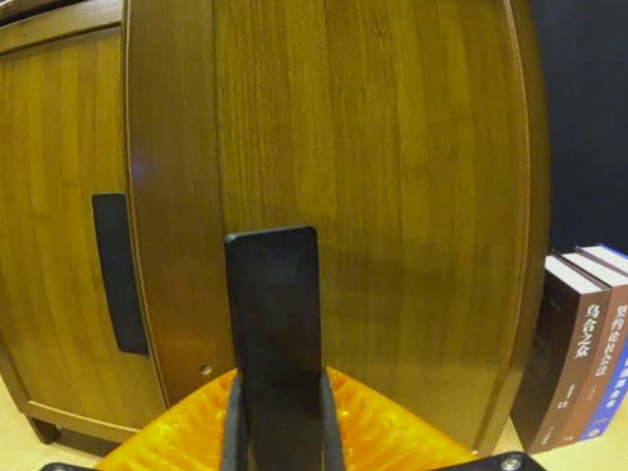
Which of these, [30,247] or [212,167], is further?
[30,247]

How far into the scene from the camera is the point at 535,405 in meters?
0.35

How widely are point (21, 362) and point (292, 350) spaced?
390 mm

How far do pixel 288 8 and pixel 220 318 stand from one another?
14.4 cm

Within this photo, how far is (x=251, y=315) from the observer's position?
0.451 ft

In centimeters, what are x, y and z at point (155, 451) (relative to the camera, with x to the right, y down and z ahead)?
(-3.9, 6.7, 9.0)

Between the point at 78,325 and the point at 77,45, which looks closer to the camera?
the point at 77,45

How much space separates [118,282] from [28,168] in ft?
0.48

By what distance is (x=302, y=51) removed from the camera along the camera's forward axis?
0.15 meters

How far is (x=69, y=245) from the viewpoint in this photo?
301 millimetres

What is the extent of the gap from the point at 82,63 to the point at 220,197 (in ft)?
0.77

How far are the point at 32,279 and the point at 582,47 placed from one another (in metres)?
0.95

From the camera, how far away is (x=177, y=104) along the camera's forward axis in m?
0.13

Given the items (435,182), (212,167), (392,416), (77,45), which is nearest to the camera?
(392,416)

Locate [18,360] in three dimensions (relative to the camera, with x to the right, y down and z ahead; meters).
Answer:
(-0.316, 0.172, 0.351)

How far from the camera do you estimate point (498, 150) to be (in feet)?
0.76

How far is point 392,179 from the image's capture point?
0.628 ft

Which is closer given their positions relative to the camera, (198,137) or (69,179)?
(198,137)

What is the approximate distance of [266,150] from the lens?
0.507 ft

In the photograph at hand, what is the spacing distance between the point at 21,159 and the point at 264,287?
0.29 meters

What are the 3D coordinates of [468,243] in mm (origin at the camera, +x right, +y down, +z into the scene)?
(91, 8, 230)

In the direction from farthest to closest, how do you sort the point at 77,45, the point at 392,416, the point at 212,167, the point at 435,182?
the point at 77,45, the point at 435,182, the point at 212,167, the point at 392,416

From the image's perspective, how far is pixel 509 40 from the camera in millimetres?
224
